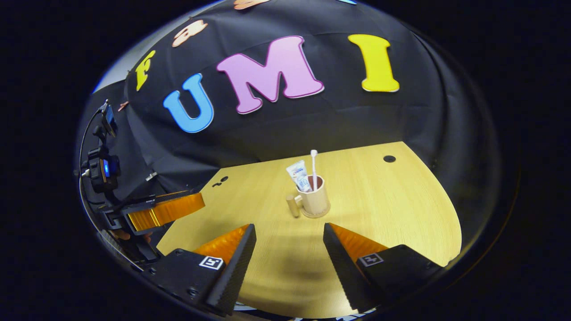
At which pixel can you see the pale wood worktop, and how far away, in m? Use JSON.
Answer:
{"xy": [392, 209], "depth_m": 0.292}

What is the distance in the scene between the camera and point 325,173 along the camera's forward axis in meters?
0.537

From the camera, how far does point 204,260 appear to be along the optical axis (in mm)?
65

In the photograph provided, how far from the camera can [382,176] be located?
410 millimetres

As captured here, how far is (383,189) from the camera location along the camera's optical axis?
1.194 ft

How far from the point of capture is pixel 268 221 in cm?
42.2

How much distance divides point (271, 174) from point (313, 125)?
1.037ft

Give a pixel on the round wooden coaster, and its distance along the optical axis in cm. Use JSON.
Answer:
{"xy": [316, 214], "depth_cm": 38.3}

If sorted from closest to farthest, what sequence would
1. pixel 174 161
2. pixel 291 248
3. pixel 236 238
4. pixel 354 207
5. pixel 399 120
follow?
pixel 236 238 < pixel 291 248 < pixel 354 207 < pixel 399 120 < pixel 174 161

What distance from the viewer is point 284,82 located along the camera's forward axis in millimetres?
440

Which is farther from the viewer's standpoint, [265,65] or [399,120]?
[399,120]

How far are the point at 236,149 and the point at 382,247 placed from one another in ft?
2.460

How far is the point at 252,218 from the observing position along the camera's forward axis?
17.90 inches

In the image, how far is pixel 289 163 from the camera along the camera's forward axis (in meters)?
0.692

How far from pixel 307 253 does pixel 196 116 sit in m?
0.763

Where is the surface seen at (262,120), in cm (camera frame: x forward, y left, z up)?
(57.5, 10.0, 21.2)

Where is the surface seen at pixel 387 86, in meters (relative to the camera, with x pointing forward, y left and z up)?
(0.360, -0.384, 0.336)

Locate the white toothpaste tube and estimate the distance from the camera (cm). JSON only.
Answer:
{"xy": [299, 176], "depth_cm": 36.3}

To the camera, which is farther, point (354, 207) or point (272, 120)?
point (272, 120)

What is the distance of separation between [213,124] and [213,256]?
67.5 centimetres
